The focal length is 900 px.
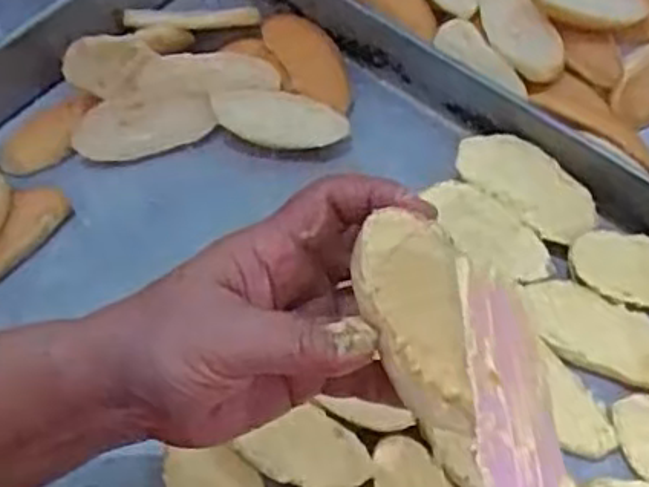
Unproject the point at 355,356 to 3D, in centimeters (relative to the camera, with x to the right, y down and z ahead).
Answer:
(1.1, 3.9, 31.2)

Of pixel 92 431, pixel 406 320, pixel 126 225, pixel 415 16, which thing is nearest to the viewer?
pixel 406 320

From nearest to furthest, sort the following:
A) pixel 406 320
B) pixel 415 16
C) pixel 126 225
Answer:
pixel 406 320 < pixel 126 225 < pixel 415 16

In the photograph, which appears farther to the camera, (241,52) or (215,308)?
(241,52)

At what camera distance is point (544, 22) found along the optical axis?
23.28 inches

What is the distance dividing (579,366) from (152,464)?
9.26 inches

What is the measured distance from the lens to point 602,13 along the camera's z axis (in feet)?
1.968

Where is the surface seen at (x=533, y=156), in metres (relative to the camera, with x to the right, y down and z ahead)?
(0.124, -0.051, 0.534)

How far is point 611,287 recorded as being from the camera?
509 millimetres

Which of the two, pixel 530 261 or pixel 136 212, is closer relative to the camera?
pixel 530 261

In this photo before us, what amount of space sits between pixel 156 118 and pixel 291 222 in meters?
0.279

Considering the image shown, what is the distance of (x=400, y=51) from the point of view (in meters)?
0.581

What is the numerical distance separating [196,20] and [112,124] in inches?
3.89

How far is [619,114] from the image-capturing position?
0.570m

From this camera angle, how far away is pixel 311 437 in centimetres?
46.4

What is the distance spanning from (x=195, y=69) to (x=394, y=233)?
32.7cm

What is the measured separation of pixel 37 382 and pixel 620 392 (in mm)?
308

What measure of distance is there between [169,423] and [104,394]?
0.086ft

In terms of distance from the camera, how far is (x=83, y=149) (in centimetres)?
58.5

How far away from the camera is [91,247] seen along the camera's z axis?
55.9cm

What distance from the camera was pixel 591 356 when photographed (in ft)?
1.608

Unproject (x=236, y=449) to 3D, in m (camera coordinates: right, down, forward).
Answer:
(-0.045, 0.106, 0.461)

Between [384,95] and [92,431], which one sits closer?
[92,431]
